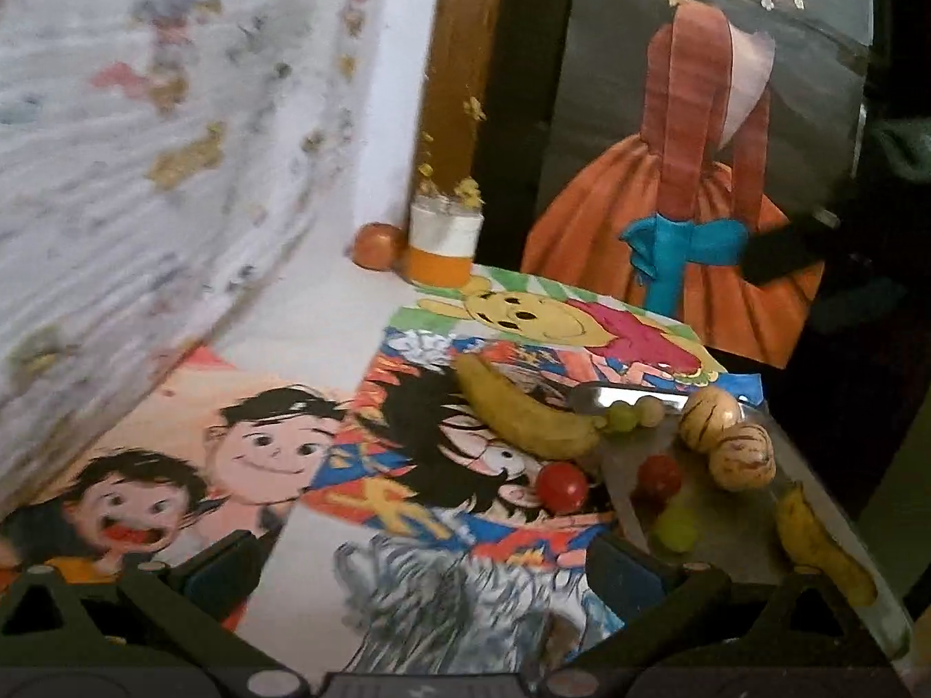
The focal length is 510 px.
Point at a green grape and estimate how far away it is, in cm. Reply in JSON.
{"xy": [676, 529], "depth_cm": 25.9}
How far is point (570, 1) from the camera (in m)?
0.62
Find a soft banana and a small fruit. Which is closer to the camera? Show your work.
Soft banana: pixel (539, 429), depth ~ 31.1 cm
Small fruit: pixel (561, 486), depth ~ 27.5 cm
Depths: 27.5 < 31.1
Answer: small fruit
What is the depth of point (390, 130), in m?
0.60
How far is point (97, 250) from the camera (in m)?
0.20
